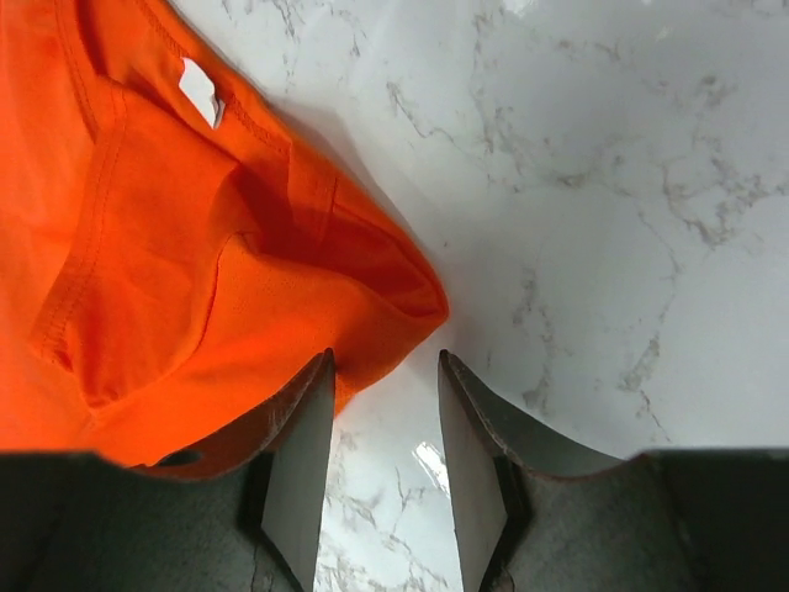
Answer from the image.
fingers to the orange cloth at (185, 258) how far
About 4.4 in.

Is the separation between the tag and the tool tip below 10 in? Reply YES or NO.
YES.

